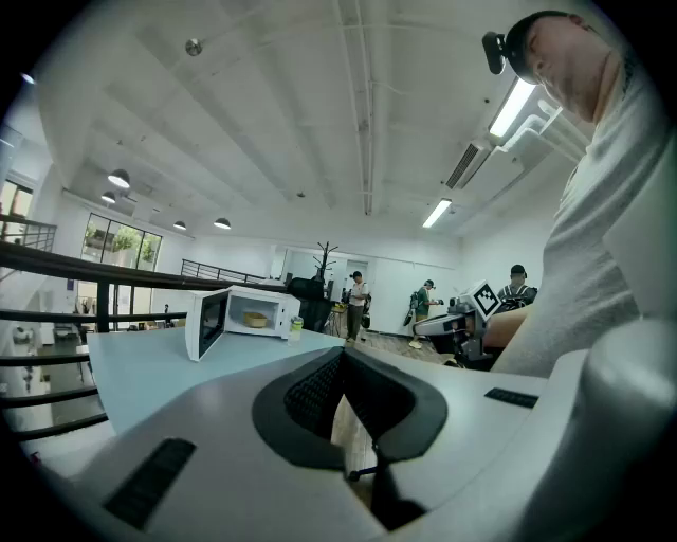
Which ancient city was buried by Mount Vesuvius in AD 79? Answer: Pompeii was buried by the eruption of Mount Vesuvius in AD 79.
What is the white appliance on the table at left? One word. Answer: Microwave
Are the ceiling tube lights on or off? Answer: The ceiling tube lights are on.
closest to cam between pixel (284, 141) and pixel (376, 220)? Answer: pixel (284, 141)
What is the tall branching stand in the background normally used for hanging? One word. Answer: Coats
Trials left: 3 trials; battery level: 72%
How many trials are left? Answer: There are 3 trials left.
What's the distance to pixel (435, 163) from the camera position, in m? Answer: 2.27m
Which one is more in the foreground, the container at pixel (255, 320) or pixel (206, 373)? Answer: pixel (206, 373)
